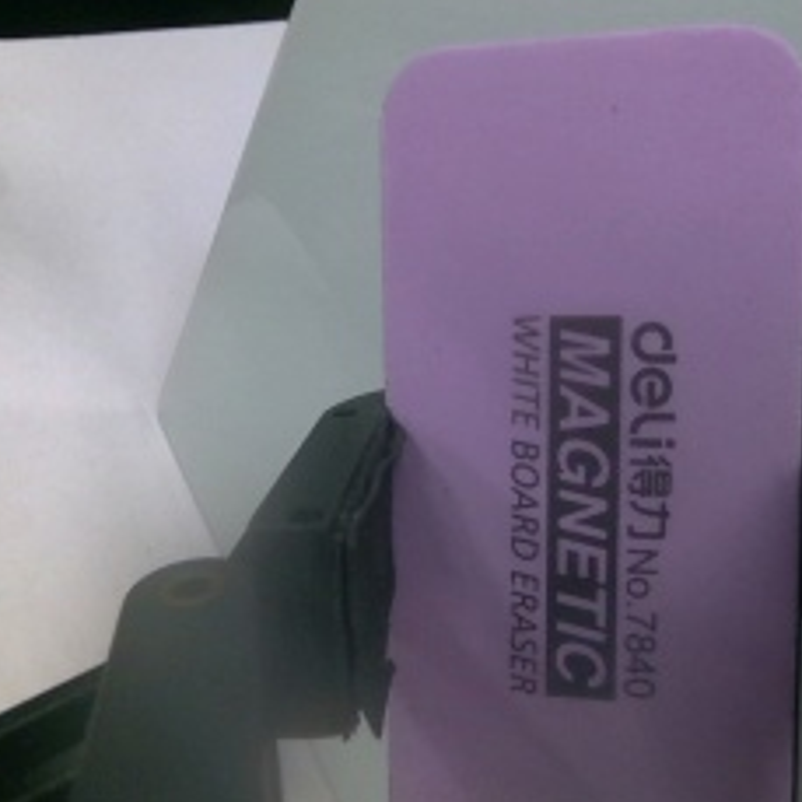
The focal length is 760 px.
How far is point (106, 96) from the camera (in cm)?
39.2
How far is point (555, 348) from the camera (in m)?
0.09
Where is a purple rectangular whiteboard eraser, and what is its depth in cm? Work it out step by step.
Location: (597, 159)
Edge pixels: (404, 425), (800, 425)
Size in the image = 800 - 404 = 396 px
Actual size ≈ 4.4 cm
Depth = focal length * actual size / size in the image = 760 * 4.4 / 396 = 8.4 cm
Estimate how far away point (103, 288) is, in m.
0.30
